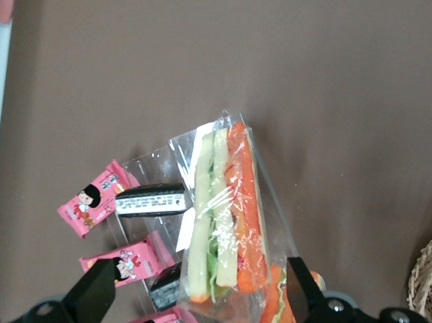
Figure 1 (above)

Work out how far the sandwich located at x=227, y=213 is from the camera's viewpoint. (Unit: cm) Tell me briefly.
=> 21.1 cm or so.
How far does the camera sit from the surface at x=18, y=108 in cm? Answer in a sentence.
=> The depth is 47.6 cm.
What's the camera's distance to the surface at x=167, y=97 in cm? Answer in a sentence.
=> The depth is 43.7 cm.
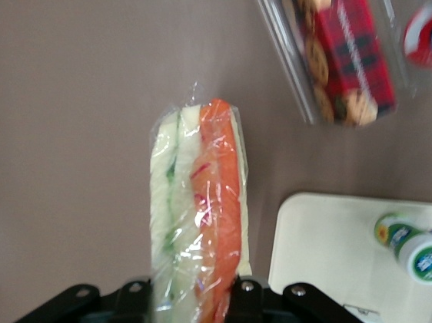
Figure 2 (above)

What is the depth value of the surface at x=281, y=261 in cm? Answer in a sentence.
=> I'd estimate 41.6 cm.
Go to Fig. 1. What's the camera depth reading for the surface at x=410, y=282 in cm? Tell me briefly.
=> 39.7 cm or so.
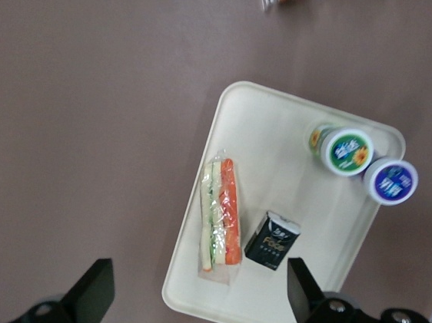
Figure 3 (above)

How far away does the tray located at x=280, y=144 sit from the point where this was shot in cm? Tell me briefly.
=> Maybe 41.9 cm.
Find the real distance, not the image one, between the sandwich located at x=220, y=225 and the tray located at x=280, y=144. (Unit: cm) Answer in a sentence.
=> I get 14.2 cm.
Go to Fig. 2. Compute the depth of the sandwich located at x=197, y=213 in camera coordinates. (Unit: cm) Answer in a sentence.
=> It's roughly 12.6 cm from the lens.
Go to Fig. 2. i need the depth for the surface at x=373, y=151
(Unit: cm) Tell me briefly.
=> Maybe 37.4 cm.
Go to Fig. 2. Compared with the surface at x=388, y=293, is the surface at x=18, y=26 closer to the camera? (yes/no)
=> yes
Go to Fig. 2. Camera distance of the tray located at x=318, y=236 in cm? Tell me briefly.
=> Depth: 40.4 cm.
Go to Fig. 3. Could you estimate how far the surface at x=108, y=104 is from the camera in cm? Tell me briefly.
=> Depth: 42.1 cm.
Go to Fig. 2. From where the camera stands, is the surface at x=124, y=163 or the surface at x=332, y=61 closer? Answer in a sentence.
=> The surface at x=332, y=61 is closer to the camera.
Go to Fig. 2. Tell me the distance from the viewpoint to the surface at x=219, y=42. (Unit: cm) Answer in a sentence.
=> The surface at x=219, y=42 sits about 35.2 cm away.
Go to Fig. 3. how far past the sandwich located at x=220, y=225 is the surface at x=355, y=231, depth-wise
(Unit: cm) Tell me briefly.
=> Just about 6.8 cm.
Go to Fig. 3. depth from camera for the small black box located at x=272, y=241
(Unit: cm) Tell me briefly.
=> Depth: 42.5 cm.
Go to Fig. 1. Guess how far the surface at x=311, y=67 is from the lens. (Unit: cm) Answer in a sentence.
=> The surface at x=311, y=67 sits about 40.4 cm away.
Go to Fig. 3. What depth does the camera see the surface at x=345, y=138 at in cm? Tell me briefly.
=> 32.8 cm.
